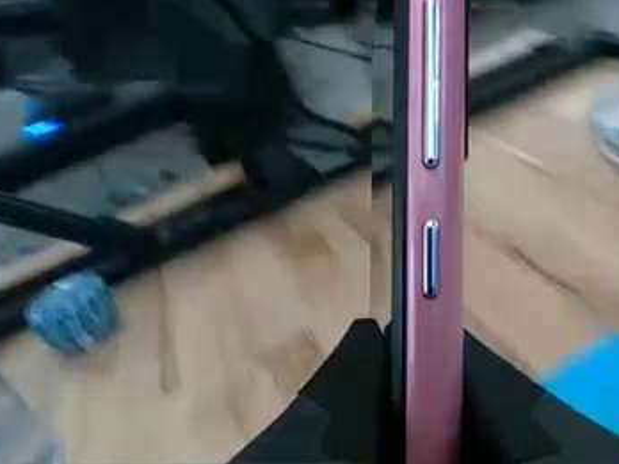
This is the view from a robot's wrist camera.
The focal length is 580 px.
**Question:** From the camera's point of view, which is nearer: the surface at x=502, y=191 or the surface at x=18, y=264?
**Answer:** Closer: the surface at x=502, y=191

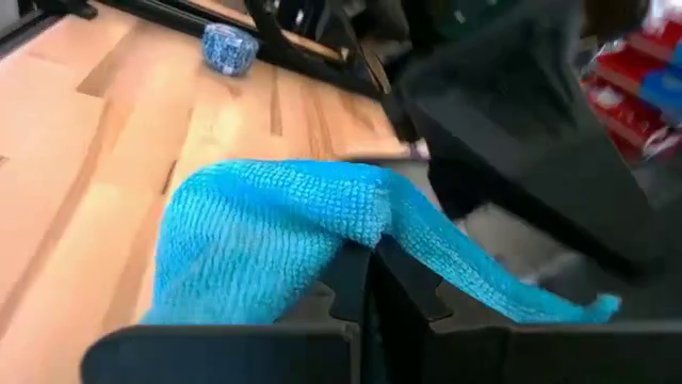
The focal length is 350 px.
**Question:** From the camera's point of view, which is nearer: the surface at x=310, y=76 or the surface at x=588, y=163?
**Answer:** Closer: the surface at x=588, y=163

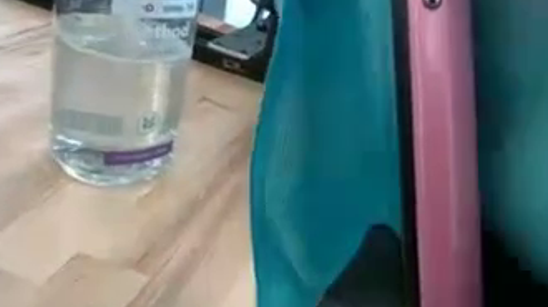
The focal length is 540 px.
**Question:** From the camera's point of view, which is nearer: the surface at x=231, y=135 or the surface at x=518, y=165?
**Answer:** Closer: the surface at x=518, y=165

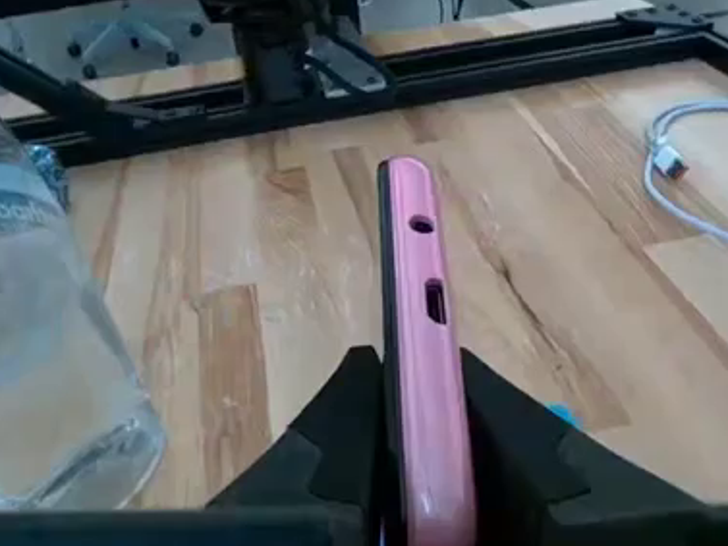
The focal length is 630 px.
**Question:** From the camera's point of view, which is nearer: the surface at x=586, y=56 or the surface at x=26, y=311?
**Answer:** Closer: the surface at x=26, y=311

